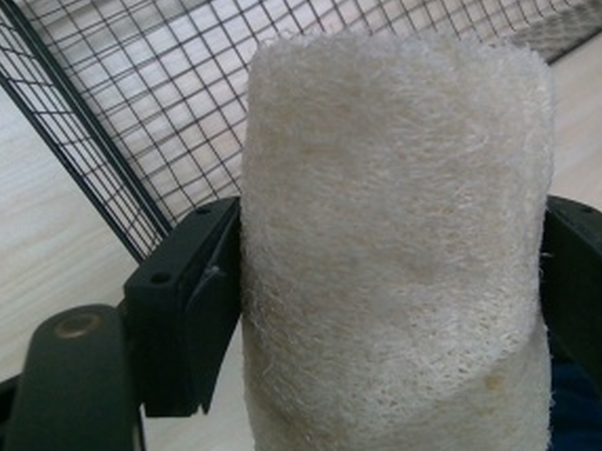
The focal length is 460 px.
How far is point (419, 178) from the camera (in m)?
0.071
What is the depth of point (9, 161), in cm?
22.4
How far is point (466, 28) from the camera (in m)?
0.296
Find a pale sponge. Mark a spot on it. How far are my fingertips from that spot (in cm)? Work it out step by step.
Where the fingertips would meet: at (384, 228), depth: about 11.4 cm
Pale sponge: at (394, 251), depth: about 7.3 cm
Forward = object depth - fingertip depth = 7.3 - 11.4 = -4.1 cm
Right of the fingertips: about -0.2 cm
Down from the fingertips: about 0.1 cm
Distance = sqrt(forward^2 + right^2 + down^2) = sqrt((-4.1)^2 + (-0.2)^2 + 0.1^2) = 4.1 cm
